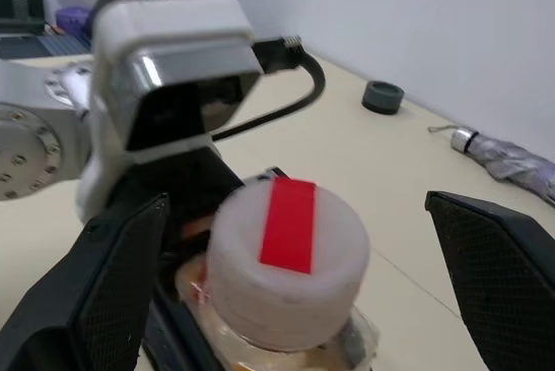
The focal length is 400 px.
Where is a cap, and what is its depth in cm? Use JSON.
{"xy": [290, 239], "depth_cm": 9.6}
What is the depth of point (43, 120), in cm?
18.9
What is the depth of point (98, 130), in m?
0.142
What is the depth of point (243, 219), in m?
0.101
